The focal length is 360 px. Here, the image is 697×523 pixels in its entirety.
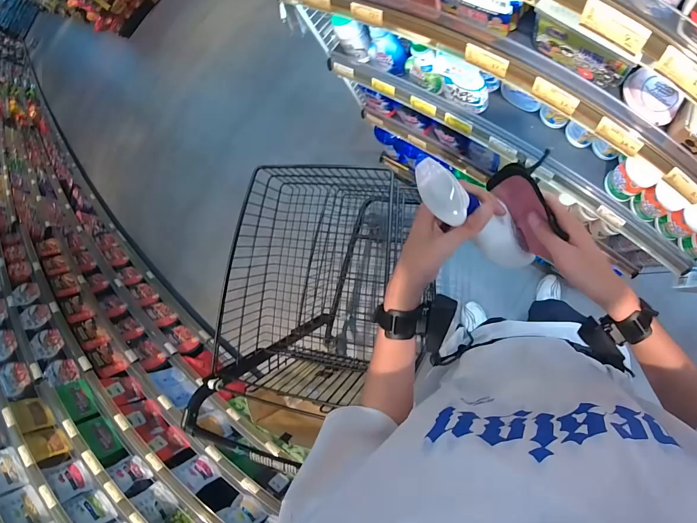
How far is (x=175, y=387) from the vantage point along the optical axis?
1406 mm

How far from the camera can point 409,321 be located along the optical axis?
416 millimetres

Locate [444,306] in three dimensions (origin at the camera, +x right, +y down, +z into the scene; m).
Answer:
(0.116, 0.055, 0.427)

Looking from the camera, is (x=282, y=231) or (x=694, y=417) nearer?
(x=694, y=417)

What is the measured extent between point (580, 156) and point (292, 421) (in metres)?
0.95

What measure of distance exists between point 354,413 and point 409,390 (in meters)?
0.08

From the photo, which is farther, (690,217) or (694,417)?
(690,217)

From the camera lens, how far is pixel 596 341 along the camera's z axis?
0.34 m

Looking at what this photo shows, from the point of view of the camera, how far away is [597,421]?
24.0 centimetres

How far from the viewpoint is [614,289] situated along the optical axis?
311 mm

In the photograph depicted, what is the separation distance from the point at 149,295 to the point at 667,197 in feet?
7.12

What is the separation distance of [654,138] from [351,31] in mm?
617

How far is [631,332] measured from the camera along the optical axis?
30.7cm

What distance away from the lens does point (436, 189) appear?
0.34m

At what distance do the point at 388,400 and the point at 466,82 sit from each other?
539 millimetres

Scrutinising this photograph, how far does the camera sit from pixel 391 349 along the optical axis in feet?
1.37

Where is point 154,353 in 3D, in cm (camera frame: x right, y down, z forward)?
(-93.2, 39.9, 148.2)

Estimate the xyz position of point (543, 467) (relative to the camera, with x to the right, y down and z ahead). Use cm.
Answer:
(13.7, 15.7, 21.0)

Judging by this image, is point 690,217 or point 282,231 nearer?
point 690,217

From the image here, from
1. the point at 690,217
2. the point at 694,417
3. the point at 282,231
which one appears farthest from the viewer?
the point at 282,231

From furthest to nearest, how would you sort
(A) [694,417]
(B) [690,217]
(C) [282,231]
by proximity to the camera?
1. (C) [282,231]
2. (B) [690,217]
3. (A) [694,417]

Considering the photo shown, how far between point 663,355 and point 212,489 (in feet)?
4.19

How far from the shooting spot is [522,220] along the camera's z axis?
0.39 m
